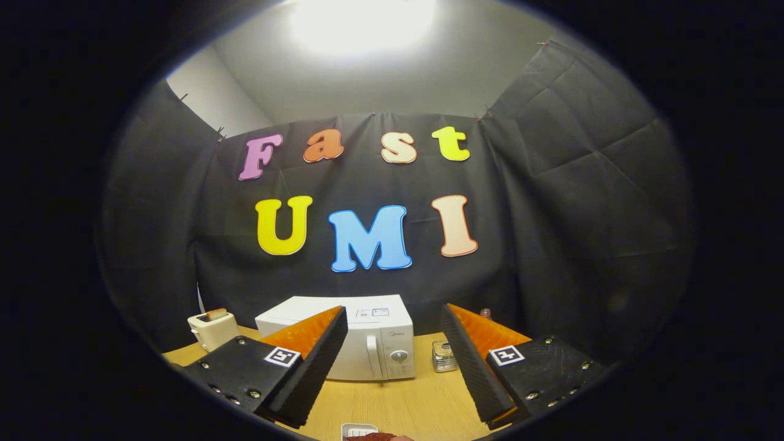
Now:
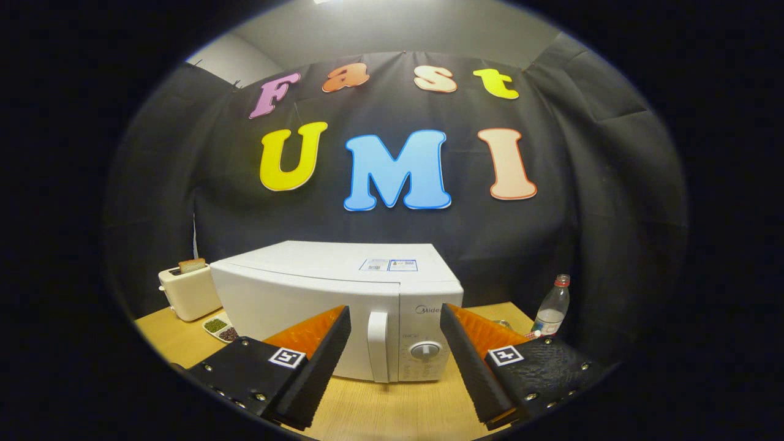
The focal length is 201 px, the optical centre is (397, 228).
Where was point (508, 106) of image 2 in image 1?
[459, 168]
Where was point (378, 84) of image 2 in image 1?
[351, 154]
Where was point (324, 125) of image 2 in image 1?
[310, 199]
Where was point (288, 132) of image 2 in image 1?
[278, 203]
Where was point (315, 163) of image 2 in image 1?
[306, 234]
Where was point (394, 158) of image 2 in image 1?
[367, 231]
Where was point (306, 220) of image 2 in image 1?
[303, 279]
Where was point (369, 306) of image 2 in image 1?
[363, 334]
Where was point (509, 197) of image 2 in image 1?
[455, 254]
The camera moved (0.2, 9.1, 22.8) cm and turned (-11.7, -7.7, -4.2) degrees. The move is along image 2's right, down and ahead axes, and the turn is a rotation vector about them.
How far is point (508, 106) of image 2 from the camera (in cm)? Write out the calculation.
In image 1: (459, 168)
Lens distortion: too large to triangulate
Estimated depth ≈ 57.1 cm
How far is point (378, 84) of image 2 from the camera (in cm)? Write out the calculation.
In image 1: (351, 154)
Lens distortion: too large to triangulate
Estimated depth ≈ 64.1 cm
